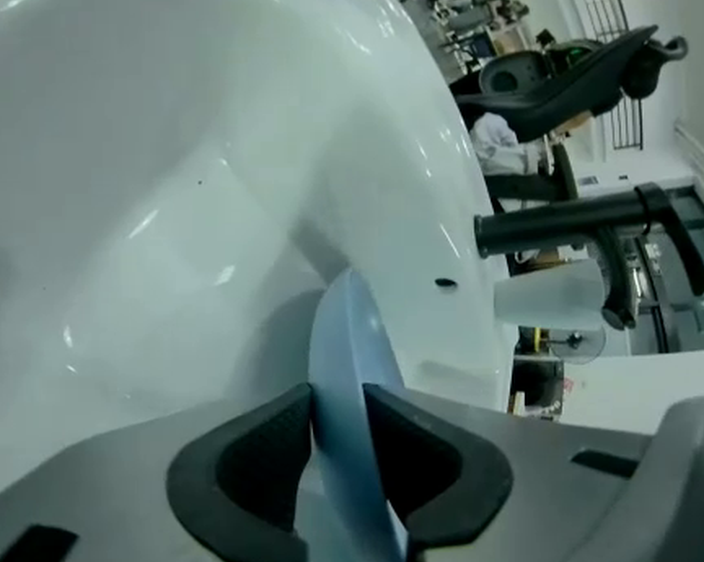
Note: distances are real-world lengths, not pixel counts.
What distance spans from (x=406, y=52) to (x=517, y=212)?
173mm

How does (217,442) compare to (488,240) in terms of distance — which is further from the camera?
(488,240)

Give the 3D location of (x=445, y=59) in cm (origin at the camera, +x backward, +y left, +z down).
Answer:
(-208.9, -110.2, -245.4)

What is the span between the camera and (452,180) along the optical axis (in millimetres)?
185

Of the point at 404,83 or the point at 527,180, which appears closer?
the point at 404,83

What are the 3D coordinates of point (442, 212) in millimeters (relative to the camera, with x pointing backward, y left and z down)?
(-181, -70, -52)

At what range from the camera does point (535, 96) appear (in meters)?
0.450

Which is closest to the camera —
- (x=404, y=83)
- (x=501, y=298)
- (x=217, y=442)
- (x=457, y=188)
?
(x=217, y=442)

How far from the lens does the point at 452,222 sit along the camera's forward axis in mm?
190

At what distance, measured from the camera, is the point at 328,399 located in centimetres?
9.7

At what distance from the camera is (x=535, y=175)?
468 millimetres

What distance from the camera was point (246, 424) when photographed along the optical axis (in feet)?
0.217

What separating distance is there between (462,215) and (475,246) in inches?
1.65

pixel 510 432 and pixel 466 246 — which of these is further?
pixel 466 246

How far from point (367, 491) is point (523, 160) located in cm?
65.0

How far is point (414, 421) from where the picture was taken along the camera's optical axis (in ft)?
0.233

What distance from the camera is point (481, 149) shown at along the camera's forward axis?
1.632ft

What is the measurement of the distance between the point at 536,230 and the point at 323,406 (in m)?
0.231

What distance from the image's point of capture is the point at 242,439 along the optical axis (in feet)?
0.200

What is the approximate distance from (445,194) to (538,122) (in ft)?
1.950

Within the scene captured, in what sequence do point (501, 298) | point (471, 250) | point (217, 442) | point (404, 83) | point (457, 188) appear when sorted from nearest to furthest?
point (217, 442), point (404, 83), point (457, 188), point (471, 250), point (501, 298)

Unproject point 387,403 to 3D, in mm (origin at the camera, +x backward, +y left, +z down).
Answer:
(-82, -13, 43)

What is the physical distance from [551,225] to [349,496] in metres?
0.250
